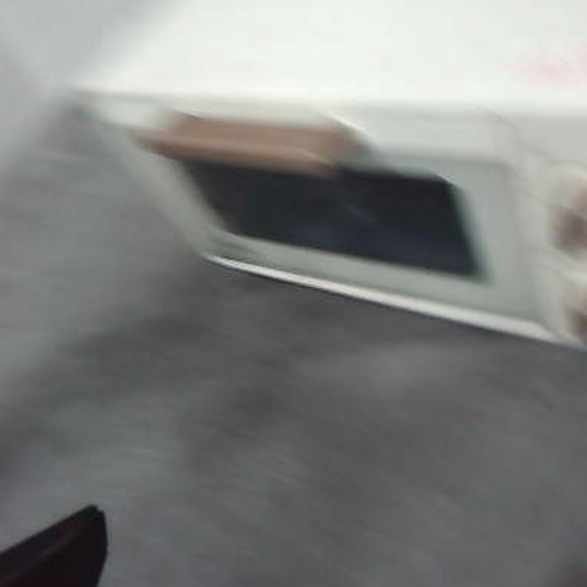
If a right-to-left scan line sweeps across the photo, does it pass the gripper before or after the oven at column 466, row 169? After
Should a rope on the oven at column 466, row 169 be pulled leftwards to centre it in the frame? Yes
